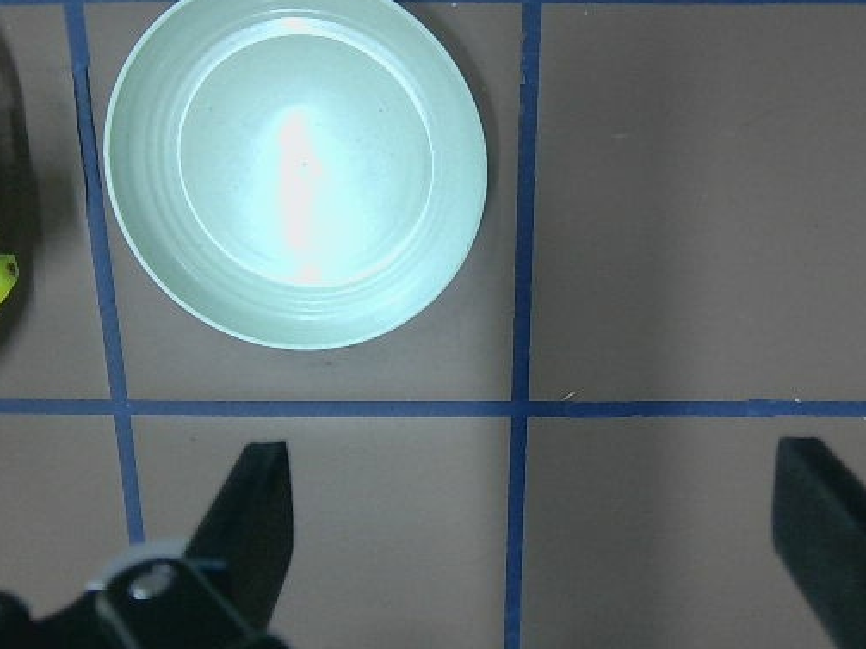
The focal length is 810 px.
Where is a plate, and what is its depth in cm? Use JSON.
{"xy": [296, 150], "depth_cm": 43.4}
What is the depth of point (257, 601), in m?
0.122
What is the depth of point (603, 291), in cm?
46.4
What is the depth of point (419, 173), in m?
0.436
